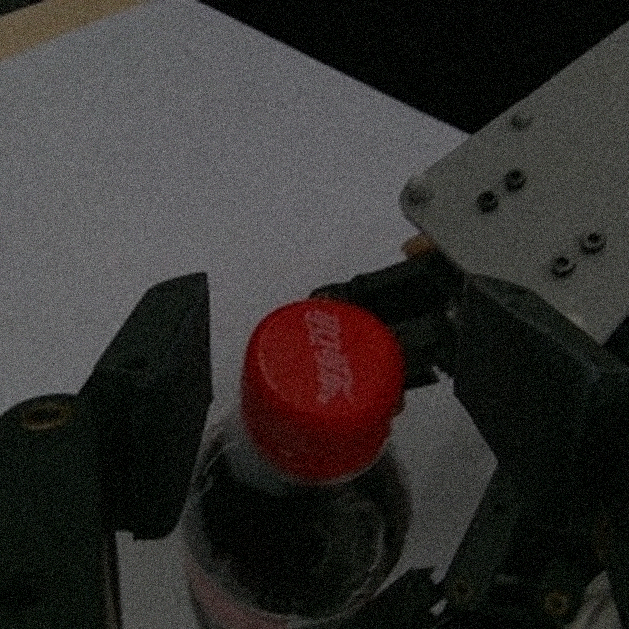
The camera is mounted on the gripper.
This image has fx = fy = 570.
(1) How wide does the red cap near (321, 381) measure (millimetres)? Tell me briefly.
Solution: I'd put it at 31mm.
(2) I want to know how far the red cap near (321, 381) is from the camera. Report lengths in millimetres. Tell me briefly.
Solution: Estimated at 107mm.
